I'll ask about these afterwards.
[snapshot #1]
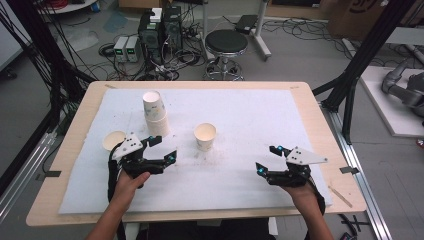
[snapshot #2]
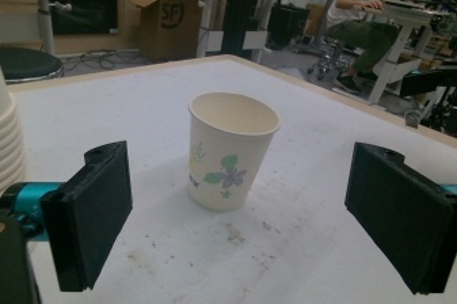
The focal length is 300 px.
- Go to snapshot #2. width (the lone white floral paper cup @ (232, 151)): 5.7 cm.
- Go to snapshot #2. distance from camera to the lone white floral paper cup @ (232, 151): 20.6 cm.
